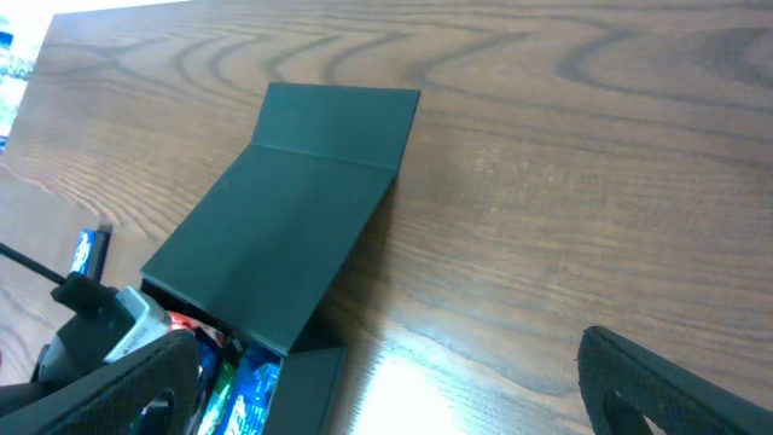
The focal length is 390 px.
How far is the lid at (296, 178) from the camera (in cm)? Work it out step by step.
Actual size ≈ 25.4 cm
Edges: (212, 314), (352, 88)
Size in the image = sqrt((352 - 212)^2 + (314 - 88)^2) = 266 px
Depth = focal length * actual size / size in the image = 390 * 25.4 / 266 = 37.2 cm
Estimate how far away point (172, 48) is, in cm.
58.5
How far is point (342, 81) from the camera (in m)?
0.414
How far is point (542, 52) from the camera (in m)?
0.320
